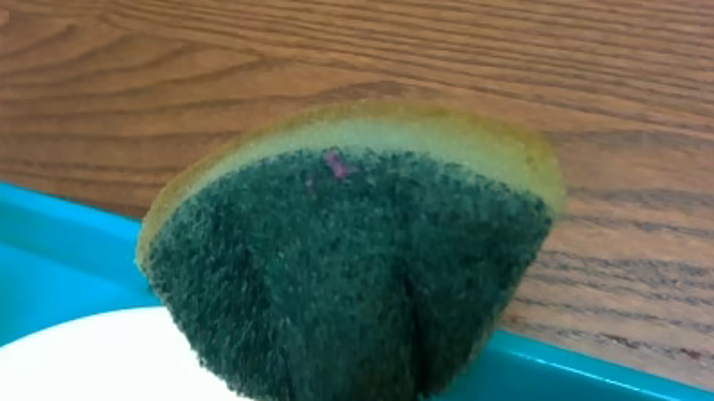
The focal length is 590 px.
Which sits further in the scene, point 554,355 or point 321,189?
point 554,355

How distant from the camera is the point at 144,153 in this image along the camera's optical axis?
0.20 meters

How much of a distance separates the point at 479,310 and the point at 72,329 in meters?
0.10

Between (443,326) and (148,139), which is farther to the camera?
(148,139)

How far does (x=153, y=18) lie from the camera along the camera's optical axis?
234mm

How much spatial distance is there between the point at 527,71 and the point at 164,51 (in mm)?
136

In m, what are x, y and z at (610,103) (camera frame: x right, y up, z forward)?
(0.076, 0.029, 0.175)

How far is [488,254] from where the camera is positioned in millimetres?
72

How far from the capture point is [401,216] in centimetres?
7.0

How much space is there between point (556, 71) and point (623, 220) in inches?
2.15

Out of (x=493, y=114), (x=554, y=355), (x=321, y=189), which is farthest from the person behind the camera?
(x=493, y=114)

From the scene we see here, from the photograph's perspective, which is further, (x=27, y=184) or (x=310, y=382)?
(x=27, y=184)

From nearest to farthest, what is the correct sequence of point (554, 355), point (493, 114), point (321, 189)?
point (321, 189) < point (554, 355) < point (493, 114)

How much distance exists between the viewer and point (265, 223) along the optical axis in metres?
0.07

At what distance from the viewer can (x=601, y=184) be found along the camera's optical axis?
0.16 m

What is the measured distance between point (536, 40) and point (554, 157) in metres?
0.05

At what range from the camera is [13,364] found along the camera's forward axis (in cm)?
13.5

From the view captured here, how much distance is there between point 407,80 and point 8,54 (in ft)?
0.56

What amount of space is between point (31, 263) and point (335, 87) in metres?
0.11

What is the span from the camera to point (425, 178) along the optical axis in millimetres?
69

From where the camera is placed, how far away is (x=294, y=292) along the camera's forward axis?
0.07m

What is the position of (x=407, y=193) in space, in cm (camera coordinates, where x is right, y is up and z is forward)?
(0.6, 0.1, 6.9)

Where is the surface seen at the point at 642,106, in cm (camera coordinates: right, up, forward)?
(8.5, 2.8, 17.2)
